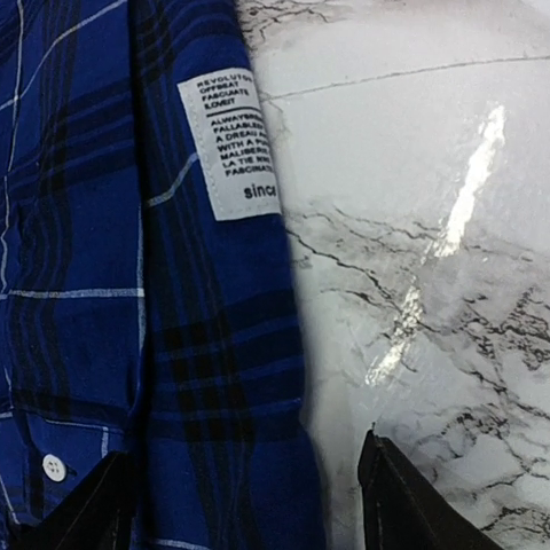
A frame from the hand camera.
- Depth check: which is nearer the camera, the white care label near column 222, row 105 or the white button near column 54, row 469?
- the white care label
- is the white care label near column 222, row 105 over 1 cm wide
True or false?
- true
- Camera distance of the plaid cloth near column 110, row 317?
- around 13.0 cm
